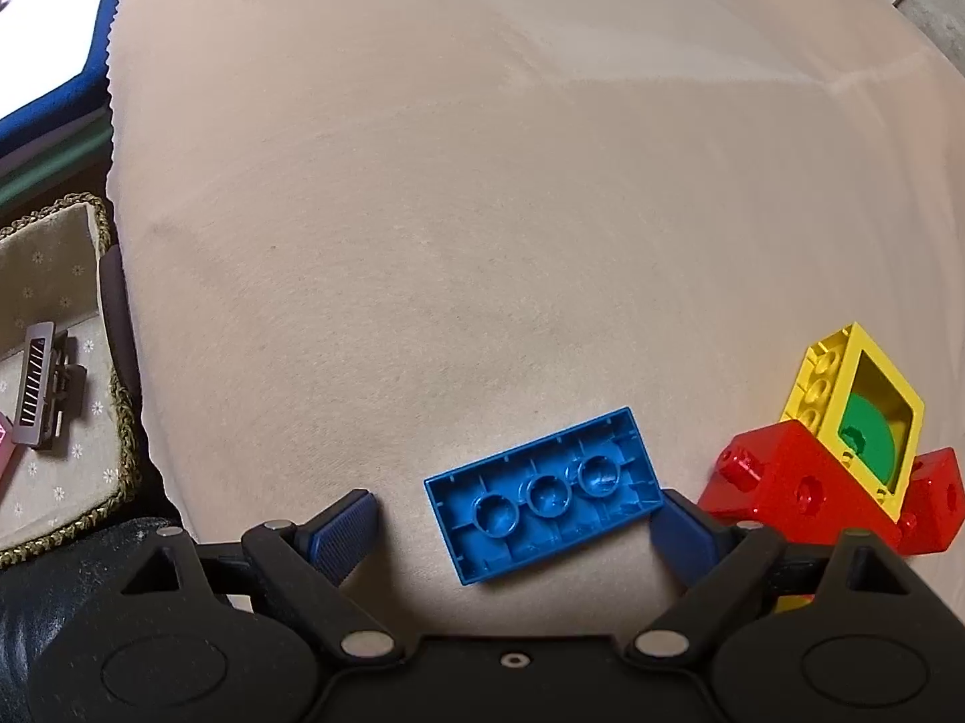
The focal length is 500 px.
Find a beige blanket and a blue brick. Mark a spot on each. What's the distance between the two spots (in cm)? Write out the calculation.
Beige blanket: pixel (440, 206), depth ≈ 17.7 cm
Blue brick: pixel (506, 511), depth ≈ 13.8 cm
Offset across the image ≈ 10.6 cm
Depth offset = 17.7 − 13.8 = 3.9 cm
Straight-line distance = √(offset across the image² + depth offset²) = √(10.6² + 3.9²) = 11.3 cm
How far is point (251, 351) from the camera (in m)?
0.15
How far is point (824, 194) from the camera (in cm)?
24.5
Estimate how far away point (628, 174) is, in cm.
20.2
